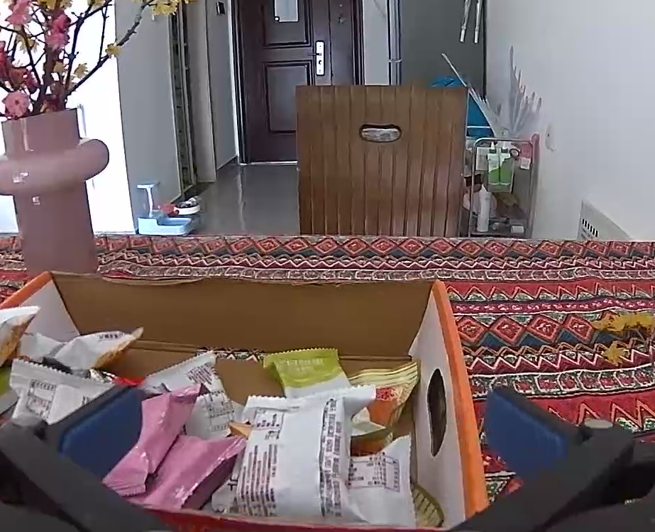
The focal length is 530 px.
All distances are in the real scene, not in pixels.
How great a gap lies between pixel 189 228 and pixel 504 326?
2.836 meters

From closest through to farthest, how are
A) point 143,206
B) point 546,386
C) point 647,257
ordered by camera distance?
point 546,386, point 647,257, point 143,206

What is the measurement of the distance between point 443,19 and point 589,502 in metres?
3.093

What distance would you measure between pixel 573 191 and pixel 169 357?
58.84 inches

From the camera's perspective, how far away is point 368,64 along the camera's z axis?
444.3cm

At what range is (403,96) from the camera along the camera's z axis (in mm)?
1145

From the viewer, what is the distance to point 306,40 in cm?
444.1

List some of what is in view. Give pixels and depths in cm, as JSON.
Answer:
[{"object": "woven-looking zigzag tablecloth", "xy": [634, 364], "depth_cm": 37.8}]

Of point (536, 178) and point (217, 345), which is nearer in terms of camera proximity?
point (217, 345)

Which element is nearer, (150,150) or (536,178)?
(536,178)

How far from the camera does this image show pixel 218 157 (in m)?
4.304

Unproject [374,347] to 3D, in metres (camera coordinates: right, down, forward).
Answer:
(0.036, 0.062, 0.402)

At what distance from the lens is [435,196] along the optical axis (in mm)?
1180

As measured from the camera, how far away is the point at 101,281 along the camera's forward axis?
40.7 cm

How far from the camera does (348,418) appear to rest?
0.747 feet

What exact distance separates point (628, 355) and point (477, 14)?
2.811 m

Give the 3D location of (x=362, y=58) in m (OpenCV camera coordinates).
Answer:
(0.316, -1.847, 4.451)

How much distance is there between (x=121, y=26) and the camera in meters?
2.529
